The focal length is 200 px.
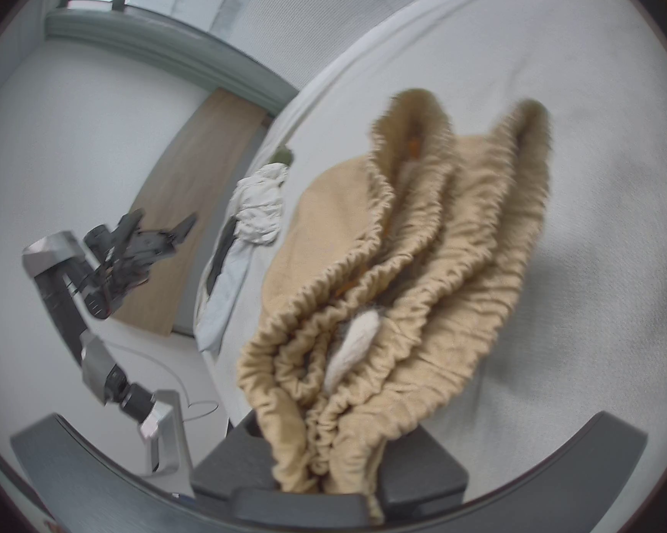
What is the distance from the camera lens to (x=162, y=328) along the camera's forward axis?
28.01 inches

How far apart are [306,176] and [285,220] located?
0.296 ft

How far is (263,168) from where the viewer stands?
44.8cm

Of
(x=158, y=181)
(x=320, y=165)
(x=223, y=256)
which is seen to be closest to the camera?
(x=320, y=165)

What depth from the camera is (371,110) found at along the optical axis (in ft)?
0.812

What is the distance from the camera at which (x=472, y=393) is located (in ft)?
0.264

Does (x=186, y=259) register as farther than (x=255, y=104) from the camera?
No

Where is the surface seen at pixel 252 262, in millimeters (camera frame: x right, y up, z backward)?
(-175, 8, -410)

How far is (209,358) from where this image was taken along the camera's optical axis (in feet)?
1.503

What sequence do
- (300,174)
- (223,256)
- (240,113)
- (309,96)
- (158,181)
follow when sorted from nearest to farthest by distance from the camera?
(300,174)
(223,256)
(309,96)
(158,181)
(240,113)

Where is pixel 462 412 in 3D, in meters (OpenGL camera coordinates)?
(0.069, -0.077, -0.079)

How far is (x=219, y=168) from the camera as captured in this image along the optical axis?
91.8 cm

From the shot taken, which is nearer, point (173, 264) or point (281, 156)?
point (281, 156)

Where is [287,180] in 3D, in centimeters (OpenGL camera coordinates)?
(-10.5, 19.6, -42.3)

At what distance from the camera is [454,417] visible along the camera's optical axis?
0.081 metres

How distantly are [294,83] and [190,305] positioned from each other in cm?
143.2

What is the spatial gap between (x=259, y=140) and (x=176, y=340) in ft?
4.029

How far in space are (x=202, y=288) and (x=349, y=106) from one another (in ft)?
2.718

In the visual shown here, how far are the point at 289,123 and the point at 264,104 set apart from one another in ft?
2.273

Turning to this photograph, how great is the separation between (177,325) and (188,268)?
0.280 metres

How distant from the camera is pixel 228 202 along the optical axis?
948mm

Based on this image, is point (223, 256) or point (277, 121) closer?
point (223, 256)

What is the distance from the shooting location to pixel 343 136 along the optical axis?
28.5 cm
